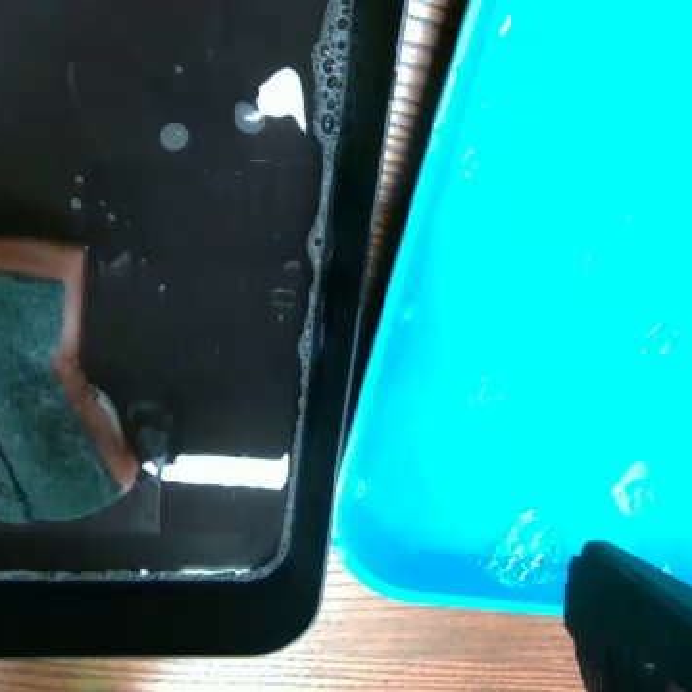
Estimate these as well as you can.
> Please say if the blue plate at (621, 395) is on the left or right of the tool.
right
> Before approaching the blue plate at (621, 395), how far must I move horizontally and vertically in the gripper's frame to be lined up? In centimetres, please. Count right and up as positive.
(14.3, -5.5)
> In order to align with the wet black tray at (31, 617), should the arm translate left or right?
left
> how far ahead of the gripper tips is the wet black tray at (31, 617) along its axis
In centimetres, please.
9.7
